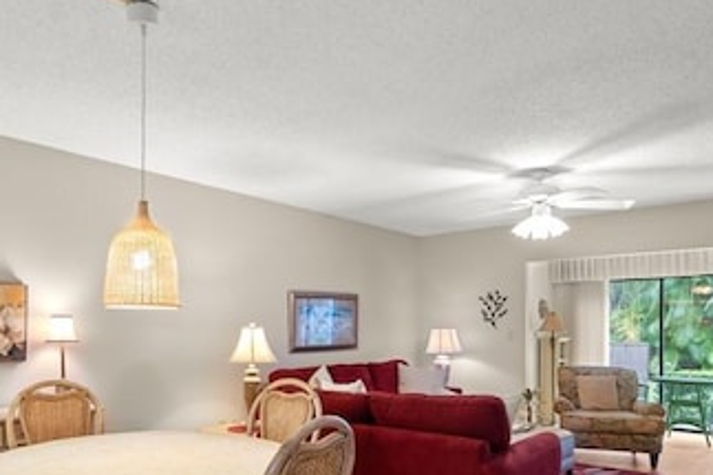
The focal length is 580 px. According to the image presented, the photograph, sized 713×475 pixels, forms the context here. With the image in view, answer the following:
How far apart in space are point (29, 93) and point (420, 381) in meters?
4.37

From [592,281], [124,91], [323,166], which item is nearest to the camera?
[124,91]

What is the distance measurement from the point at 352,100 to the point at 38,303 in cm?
239

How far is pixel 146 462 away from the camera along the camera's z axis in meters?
2.04

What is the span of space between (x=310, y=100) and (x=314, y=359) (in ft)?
10.9

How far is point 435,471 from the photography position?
2.74 meters

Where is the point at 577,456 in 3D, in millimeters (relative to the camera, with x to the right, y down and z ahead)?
(2138, 2170, 5628)

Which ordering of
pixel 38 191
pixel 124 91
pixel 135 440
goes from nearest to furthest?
pixel 135 440
pixel 124 91
pixel 38 191

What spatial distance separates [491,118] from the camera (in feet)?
11.7

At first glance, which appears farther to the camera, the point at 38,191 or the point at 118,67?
the point at 38,191

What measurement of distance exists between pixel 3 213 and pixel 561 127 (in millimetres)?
3492

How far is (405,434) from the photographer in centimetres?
286

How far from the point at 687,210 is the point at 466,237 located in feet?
7.46

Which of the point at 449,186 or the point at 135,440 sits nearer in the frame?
the point at 135,440

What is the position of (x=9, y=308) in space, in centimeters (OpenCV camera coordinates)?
(-219, 45, 340)

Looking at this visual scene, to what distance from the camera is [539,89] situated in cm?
319

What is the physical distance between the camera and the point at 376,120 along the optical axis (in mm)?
3553

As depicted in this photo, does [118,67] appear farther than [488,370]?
No

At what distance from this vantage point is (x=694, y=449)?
585cm

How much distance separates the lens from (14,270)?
350 cm

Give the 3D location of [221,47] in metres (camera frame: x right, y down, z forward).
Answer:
(-0.60, -0.80, 2.60)

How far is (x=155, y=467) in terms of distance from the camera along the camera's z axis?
1.98m

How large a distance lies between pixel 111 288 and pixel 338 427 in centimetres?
121
